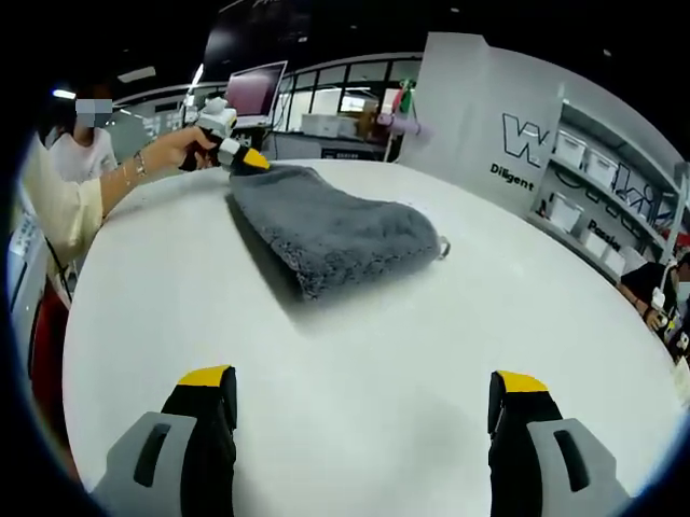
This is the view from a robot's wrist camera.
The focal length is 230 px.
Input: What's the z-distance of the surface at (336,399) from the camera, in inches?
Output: 4.7 inches.
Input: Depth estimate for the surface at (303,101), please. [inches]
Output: 163.1 inches.
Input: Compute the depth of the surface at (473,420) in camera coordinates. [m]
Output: 0.113 metres.
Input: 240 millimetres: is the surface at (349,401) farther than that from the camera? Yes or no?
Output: No.
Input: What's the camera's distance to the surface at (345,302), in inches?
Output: 7.6 inches.
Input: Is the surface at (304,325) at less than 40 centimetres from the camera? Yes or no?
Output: Yes.
